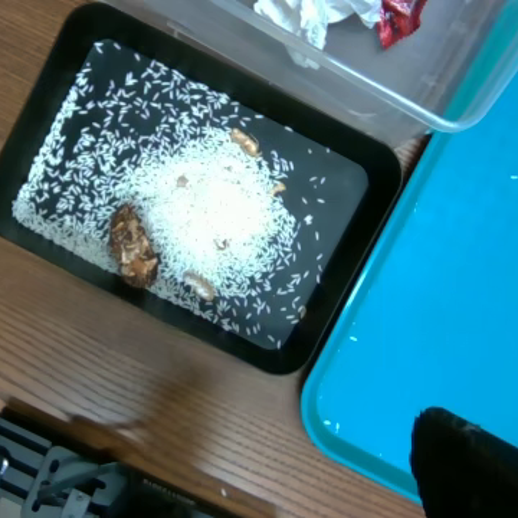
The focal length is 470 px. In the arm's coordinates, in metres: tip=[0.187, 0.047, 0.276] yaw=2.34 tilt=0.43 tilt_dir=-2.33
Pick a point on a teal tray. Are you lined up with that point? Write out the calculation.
Teal tray: pixel (492, 330)
Where the gripper would land: (196, 293)
Error right in the picture ~ 0.237 m
Error up in the picture ~ -0.026 m
Picture right, in the arm's axes = (cos(yaw), sin(yaw)) = (cos(2.34), sin(2.34)) = (-0.696, 0.718)
Picture up, in the arm's axes = (-sin(yaw), cos(yaw)) = (-0.718, -0.696)
Move = error right * picture right + error up * picture up = 0.237 * (-0.696, 0.718) + (-0.026) * (-0.718, -0.696) = (-0.146, 0.188) m
Goal = tip + move = (0.187, 0.047) + (-0.146, 0.188) = (0.041, 0.235) m
Distance to move = sqrt((-0.146)**2 + 0.188**2) = 0.238 m
Lined up (within 0.02 m)? 0.238 >= 0.02, so no
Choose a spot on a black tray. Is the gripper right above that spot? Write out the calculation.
Black tray: pixel (95, 23)
Where the gripper would land: (196, 293)
Error right in the picture ~ -0.080 m
Error up in the picture ~ 0.206 m
Picture right, in the arm's axes = (cos(yaw), sin(yaw)) = (cos(2.34), sin(2.34)) = (-0.696, 0.718)
Picture up, in the arm's axes = (-sin(yaw), cos(yaw)) = (-0.718, -0.696)
Move = error right * picture right + error up * picture up = -0.080 * (-0.696, 0.718) + 0.206 * (-0.718, -0.696) = (-0.092, -0.201) m
Goal = tip + move = (0.187, 0.047) + (-0.092, -0.201) = (0.095, -0.154) m
Distance to move = sqrt((-0.092)**2 + (-0.201)**2) = 0.221 m
Lined up (within 0.02 m)? 0.221 >= 0.02, so no
